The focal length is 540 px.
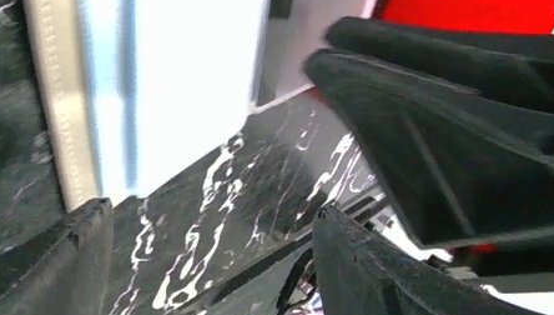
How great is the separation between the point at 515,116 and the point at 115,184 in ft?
0.413

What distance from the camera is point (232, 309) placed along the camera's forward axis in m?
0.395

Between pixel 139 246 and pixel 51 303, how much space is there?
0.145 m

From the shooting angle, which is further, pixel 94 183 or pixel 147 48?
pixel 94 183

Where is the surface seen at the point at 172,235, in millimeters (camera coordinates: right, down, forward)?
(-49, 36, 249)

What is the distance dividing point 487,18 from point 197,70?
0.526ft

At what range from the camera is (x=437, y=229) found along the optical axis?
0.199m

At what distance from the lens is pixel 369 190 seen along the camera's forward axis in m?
0.502

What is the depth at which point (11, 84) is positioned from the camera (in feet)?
0.427

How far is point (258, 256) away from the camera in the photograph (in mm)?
369

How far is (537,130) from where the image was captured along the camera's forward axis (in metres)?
0.158

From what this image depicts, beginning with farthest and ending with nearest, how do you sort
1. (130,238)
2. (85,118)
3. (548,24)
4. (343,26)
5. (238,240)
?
1. (238,240)
2. (548,24)
3. (130,238)
4. (343,26)
5. (85,118)

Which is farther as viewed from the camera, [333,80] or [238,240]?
[238,240]

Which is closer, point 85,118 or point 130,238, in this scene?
point 85,118

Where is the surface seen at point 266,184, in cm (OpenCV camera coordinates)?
(-0.7, 1.5, 30.3)

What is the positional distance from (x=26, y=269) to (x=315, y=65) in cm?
12.3

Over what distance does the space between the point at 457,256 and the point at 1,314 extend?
0.167 meters

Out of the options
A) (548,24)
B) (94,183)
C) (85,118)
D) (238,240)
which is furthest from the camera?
(238,240)

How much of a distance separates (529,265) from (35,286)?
15.9cm

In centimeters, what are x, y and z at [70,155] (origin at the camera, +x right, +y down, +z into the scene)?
(-6.2, -0.1, 15.5)

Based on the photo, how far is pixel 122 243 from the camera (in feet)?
0.714

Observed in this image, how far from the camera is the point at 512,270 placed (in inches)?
7.47

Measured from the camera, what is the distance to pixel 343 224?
123 mm
